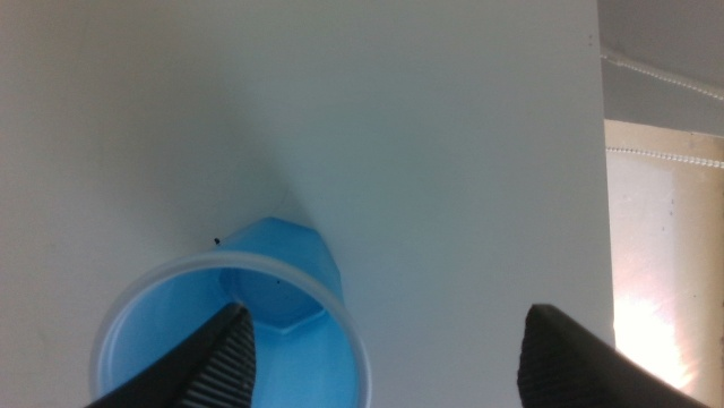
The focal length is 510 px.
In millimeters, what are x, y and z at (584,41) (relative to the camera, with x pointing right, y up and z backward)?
(88, 64, -203)

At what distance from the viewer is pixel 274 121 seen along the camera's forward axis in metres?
0.21

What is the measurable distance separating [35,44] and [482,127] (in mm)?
179

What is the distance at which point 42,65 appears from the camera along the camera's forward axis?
0.20 metres

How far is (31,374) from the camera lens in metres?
0.23

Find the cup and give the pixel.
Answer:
(283, 272)

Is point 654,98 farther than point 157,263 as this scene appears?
Yes

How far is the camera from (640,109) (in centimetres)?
41.4

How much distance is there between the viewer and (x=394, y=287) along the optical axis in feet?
0.73

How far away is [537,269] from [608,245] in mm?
32

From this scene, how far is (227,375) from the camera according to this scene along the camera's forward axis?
98 mm

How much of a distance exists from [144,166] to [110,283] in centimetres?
5.4

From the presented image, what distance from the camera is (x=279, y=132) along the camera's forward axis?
207 mm

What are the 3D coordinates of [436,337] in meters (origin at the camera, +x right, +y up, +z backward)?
(0.033, -0.060, -0.228)

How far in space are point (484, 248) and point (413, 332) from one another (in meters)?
0.05

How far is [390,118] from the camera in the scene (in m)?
0.21

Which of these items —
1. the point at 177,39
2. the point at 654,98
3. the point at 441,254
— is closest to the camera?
the point at 177,39

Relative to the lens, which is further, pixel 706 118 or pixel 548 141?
pixel 706 118
